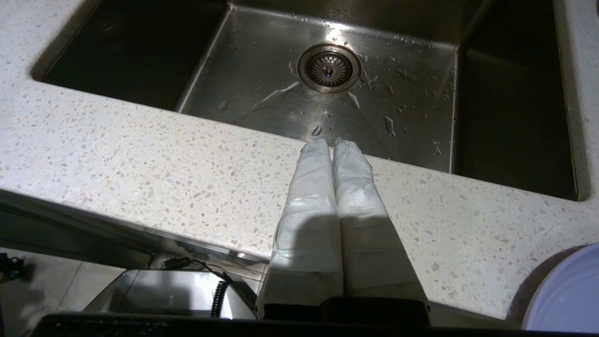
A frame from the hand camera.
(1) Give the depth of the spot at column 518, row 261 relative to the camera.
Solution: That's 20.8 cm.
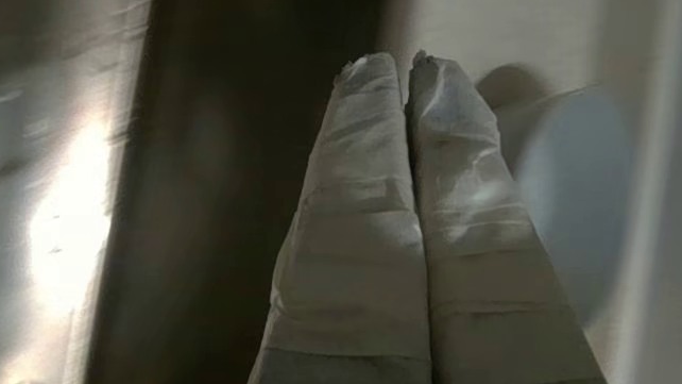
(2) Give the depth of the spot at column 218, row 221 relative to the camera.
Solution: That's 39.6 cm.
